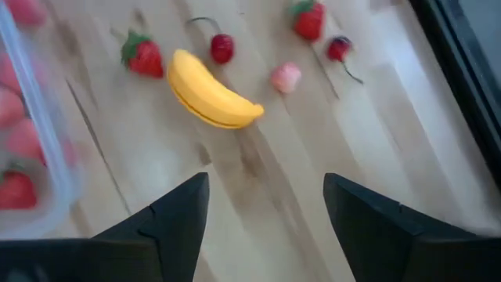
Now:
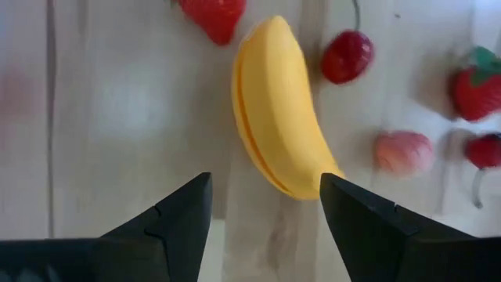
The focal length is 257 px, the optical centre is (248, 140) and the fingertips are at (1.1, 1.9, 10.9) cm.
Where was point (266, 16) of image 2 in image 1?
[174, 52]
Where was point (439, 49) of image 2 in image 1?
[276, 15]
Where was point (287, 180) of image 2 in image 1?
[231, 121]
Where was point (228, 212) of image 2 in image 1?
[211, 156]
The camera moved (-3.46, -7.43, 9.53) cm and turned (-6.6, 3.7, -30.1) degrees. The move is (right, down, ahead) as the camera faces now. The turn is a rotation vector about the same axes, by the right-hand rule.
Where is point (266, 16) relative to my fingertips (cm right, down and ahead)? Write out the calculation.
Match in image 1: (174, 52)
Lens distortion: small
With the camera's turn undone = (174, 52) rotated by (6.6, -3.7, 30.1) degrees = (218, -15)
Shift in x = 218 - 266 = -48 px
Pixels from centre = 218 - 248 = -30 px
Depth = (focal length * move right - pixels from centre * move ahead) / shift = (257 * (-3.46) - (-30) * 9.53) / (-48) = (-889.22 - (-285.9)) / (-48) = -603.32 / (-48) = 12.6 cm
Right of the camera = (x - centre x) * depth / focal length = (266 - 248) * 12.6 / 257 = 0.9 cm
Down from the camera = (y - centre y) * depth / focal length = (16 - 140) * 12.6 / 257 = -6.1 cm
Offset = (right, down, depth) - fingertips = (0.9, -6.1, 12.6) - (1.1, 1.9, 10.9) = (-0.2, -8.0, 1.7) cm
Between the fingers? no
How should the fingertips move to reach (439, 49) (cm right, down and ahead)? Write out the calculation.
Match in image 1: (276, 15)
Lens distortion: small
With the camera's turn undone = (276, 15) rotated by (6.6, -3.7, 30.1) degrees = (331, 8)
Shift in x = 331 - 439 = -108 px
Pixels from centre = 331 - 248 = 83 px
Depth = (focal length * move right - pixels from centre * move ahead) / shift = (257 * (-3.46) - 83 * 9.53) / (-108) = (-889.22 - 790.99) / (-108) = -1680.21 / (-108) = 15.6 cm
Right of the camera: about 11.8 cm
Down from the camera: about -5.6 cm
Offset = (right, down, depth) - fingertips = (11.8, -5.6, 15.6) - (1.1, 1.9, 10.9) = (10.7, -7.5, 4.7) cm
Between the fingers? no
